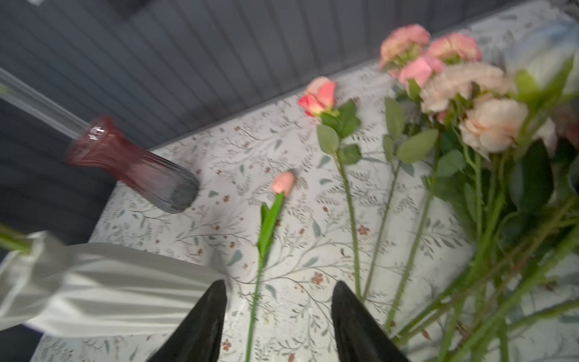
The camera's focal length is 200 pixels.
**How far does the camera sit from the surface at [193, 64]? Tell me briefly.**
Roughly 0.500 m.

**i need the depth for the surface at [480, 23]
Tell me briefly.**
0.363 m from the camera.

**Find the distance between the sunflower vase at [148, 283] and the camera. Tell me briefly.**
I can't answer that: there isn't a sunflower vase in the photo.

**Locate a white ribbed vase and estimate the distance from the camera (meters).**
[109, 282], 0.188 m

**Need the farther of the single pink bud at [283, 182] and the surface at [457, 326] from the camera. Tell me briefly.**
The single pink bud at [283, 182].

